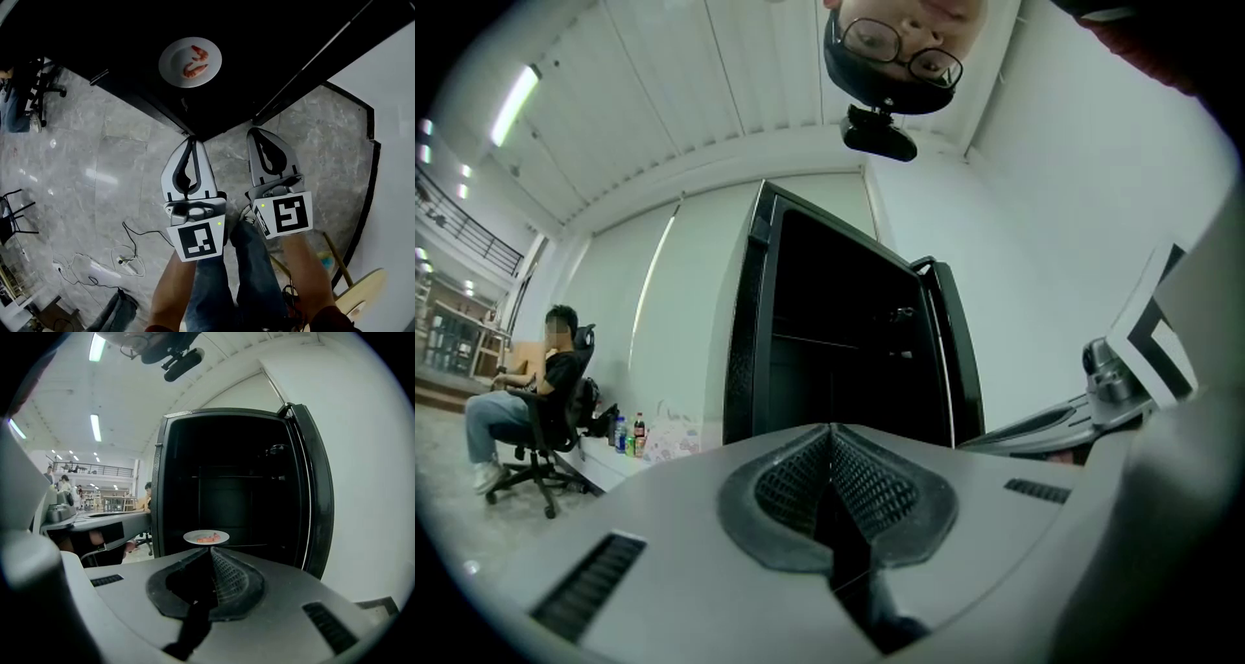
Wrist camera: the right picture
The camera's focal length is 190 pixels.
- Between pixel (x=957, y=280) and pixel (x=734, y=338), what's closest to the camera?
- Going with pixel (x=734, y=338).
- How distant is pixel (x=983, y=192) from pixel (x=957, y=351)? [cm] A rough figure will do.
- About 159cm apart.
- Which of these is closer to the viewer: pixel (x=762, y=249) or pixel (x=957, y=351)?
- Pixel (x=762, y=249), it seems.
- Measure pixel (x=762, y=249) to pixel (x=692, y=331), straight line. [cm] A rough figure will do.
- ~123cm
